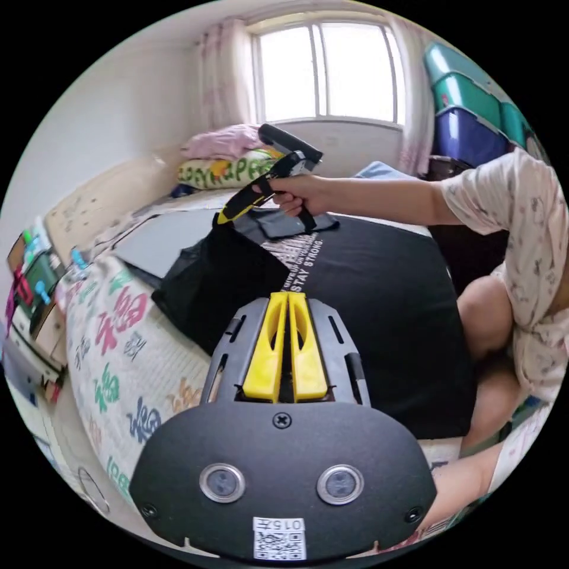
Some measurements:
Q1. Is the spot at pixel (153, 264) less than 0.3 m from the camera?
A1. No

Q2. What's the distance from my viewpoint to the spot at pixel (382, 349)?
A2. Around 0.327 m

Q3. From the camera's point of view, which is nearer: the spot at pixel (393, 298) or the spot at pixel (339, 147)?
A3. The spot at pixel (393, 298)

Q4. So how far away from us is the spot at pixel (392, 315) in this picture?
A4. Around 0.385 m

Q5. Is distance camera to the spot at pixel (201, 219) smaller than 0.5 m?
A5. No

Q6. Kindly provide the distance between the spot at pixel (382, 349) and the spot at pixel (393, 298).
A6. Around 0.171 m

